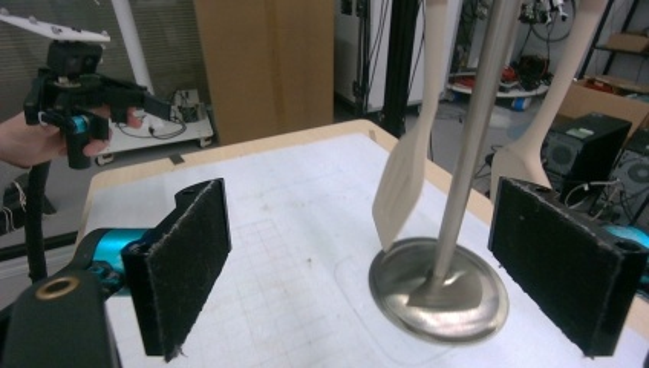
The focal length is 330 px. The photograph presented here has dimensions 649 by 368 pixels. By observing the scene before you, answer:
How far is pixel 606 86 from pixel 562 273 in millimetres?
2796

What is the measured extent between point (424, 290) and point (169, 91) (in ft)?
8.184

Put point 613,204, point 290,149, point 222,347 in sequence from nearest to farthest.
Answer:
1. point 222,347
2. point 290,149
3. point 613,204

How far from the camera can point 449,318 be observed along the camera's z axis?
32.3 centimetres

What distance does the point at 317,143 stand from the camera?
67.5cm

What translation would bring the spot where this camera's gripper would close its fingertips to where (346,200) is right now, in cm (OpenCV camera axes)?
(2.4, 1.9, 39.5)

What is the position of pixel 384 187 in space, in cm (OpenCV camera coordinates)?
(5.5, 0.4, 30.4)

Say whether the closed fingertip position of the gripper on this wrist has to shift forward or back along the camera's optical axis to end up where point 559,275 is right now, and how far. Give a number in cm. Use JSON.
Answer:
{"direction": "back", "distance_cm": 4.1}

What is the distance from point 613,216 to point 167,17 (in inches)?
104.97

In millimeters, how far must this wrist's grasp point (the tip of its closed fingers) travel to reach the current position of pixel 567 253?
61

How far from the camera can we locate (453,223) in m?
0.315

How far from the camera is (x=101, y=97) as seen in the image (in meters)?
0.388

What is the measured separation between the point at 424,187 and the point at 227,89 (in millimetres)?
1569

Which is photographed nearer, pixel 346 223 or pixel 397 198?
pixel 397 198

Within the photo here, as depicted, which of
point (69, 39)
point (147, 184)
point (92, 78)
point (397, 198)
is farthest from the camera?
point (147, 184)

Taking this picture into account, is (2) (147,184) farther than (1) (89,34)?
Yes

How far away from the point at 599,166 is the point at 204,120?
7.026 feet

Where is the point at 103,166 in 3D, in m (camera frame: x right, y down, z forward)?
(-1.240, -0.094, 1.847)

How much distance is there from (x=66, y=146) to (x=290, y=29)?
1.600 meters

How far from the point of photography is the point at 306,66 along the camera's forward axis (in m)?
1.920

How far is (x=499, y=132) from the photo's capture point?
2.207 m

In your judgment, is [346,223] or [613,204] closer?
[346,223]

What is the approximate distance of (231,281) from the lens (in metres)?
0.376

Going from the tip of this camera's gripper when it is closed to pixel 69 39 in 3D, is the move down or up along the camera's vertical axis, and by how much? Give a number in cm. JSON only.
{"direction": "up", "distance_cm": 15.4}

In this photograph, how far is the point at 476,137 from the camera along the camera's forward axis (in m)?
0.264

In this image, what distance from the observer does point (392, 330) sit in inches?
12.68

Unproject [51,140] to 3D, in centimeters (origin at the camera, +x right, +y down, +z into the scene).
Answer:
(-32.1, -5.0, 38.7)
